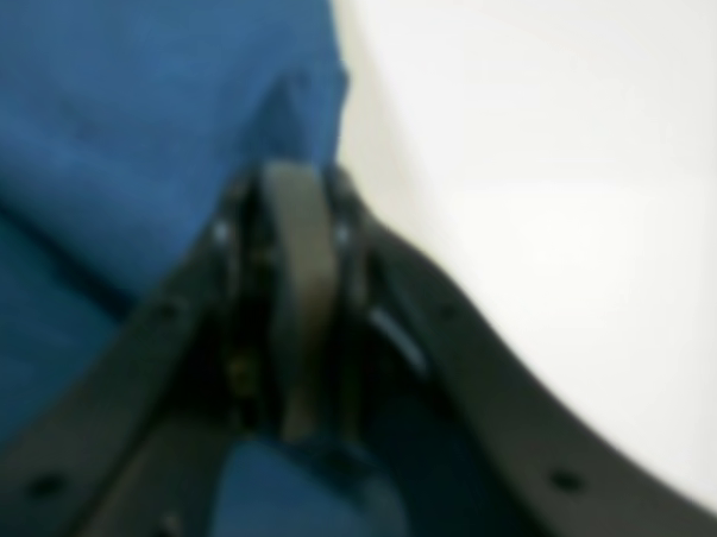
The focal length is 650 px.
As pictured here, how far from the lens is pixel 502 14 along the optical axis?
22.9 centimetres

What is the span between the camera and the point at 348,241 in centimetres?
9.8

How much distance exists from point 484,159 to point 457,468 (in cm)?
15.6

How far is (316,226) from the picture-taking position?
98 mm

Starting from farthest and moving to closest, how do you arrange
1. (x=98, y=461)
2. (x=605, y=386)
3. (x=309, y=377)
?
1. (x=605, y=386)
2. (x=309, y=377)
3. (x=98, y=461)

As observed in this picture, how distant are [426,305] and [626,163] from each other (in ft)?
0.52

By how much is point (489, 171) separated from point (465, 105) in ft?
0.08

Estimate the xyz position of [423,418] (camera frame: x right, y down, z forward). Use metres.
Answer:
(0.008, 0.018, 0.078)

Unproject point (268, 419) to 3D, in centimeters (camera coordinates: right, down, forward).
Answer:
(-1.5, 2.4, 10.4)

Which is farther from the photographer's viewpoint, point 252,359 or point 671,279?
point 671,279

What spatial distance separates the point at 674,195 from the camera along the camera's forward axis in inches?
8.54

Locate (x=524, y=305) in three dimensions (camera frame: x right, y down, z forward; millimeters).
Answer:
(49, 11, 199)

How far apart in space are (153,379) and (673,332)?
0.580ft

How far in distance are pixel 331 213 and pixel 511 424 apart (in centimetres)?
4.7

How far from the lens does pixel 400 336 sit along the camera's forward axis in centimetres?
8.4

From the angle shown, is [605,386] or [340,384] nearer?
[340,384]

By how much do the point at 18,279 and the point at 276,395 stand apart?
108mm

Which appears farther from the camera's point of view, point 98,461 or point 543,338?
point 543,338

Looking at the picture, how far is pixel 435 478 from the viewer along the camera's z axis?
2.98 inches

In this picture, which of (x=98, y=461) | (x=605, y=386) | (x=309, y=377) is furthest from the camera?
(x=605, y=386)

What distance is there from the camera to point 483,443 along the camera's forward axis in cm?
6.4

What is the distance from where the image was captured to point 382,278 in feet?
0.30

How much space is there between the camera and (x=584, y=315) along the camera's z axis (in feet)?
0.66
